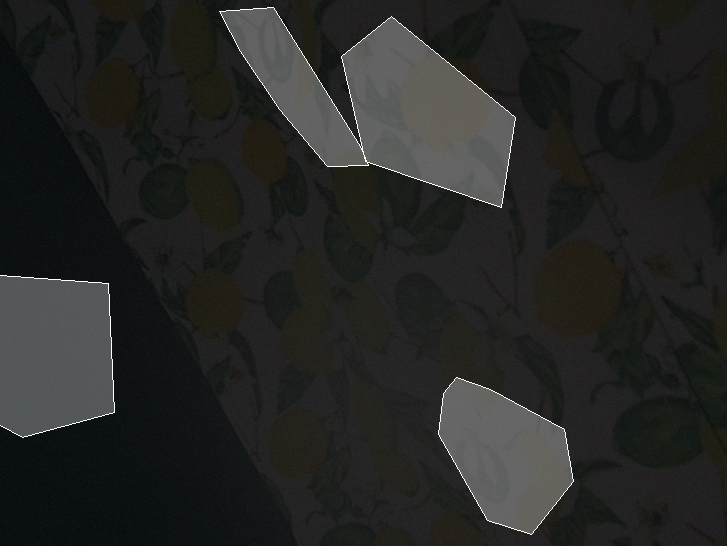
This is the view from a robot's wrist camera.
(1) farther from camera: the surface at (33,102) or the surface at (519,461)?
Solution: surface at (33,102)
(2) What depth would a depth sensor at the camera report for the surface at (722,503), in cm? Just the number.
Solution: 15.8
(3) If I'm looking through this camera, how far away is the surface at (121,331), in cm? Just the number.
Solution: 31.6
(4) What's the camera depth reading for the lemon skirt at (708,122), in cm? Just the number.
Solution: 14.0
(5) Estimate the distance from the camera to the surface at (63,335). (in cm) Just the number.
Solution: 34.6
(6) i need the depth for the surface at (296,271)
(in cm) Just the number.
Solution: 23.7
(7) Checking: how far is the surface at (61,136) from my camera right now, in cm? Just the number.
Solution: 30.9
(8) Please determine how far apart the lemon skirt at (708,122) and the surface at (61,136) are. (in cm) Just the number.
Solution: 26.1
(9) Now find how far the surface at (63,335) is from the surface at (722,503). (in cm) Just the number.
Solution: 28.9
